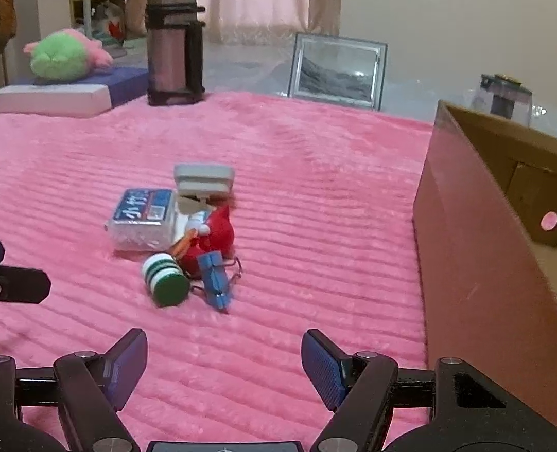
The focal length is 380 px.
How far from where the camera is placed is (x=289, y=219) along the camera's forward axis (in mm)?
401

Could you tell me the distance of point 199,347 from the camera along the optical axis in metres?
0.251

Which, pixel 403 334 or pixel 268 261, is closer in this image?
pixel 403 334

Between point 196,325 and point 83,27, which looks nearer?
point 196,325

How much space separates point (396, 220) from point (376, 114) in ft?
1.340

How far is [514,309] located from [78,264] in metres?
0.333

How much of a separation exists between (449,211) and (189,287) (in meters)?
0.206

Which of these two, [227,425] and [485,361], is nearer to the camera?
[485,361]

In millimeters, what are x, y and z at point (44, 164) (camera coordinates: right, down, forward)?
(-346, -97, 498)

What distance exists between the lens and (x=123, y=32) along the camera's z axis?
208.7cm

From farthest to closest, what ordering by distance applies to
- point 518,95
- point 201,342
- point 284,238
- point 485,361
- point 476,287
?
point 518,95
point 284,238
point 201,342
point 476,287
point 485,361

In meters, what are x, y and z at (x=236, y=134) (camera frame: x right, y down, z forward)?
(-0.067, -0.149, 0.614)

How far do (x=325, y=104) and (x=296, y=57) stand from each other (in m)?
0.174

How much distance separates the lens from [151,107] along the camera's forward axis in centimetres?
74.7

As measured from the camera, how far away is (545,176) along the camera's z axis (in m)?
0.349

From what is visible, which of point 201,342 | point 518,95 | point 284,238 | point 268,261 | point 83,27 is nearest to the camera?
point 201,342

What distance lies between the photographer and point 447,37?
46.75 inches

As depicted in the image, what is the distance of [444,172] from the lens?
11.70 inches

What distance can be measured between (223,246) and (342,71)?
2.164 ft

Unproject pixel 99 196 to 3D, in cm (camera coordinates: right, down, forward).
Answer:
(-21.1, -3.7, 42.4)

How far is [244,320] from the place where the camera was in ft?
0.909

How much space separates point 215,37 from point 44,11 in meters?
1.005

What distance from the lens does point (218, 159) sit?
20.81 inches
